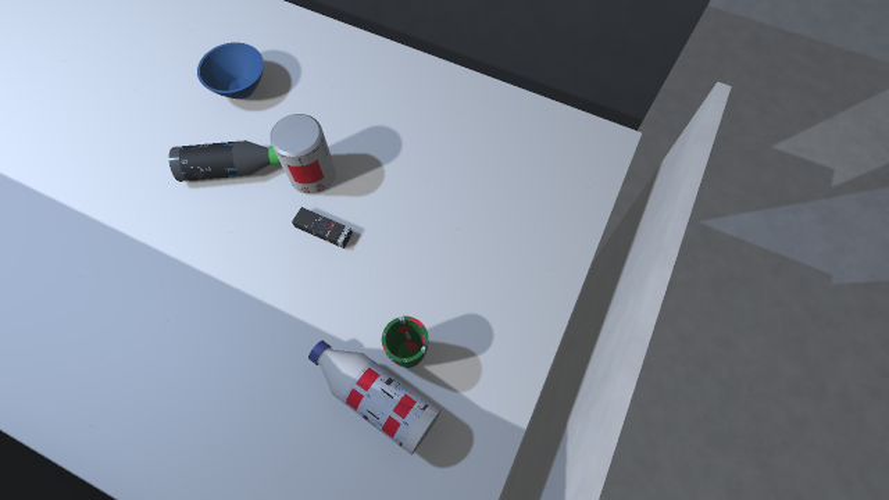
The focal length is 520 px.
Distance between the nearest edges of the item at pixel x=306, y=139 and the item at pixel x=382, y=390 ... 24.6 cm
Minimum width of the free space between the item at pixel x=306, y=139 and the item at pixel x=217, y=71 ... 13.3 cm
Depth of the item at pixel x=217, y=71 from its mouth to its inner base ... 4.9 cm
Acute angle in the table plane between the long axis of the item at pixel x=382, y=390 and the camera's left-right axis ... 35 deg
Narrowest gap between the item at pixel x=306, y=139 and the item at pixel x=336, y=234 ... 3.2 cm
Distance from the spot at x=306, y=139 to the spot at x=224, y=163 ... 15.4 cm
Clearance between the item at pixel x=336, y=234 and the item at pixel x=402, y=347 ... 16.3 cm
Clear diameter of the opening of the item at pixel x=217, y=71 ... 9.9 cm
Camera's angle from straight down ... 24 deg
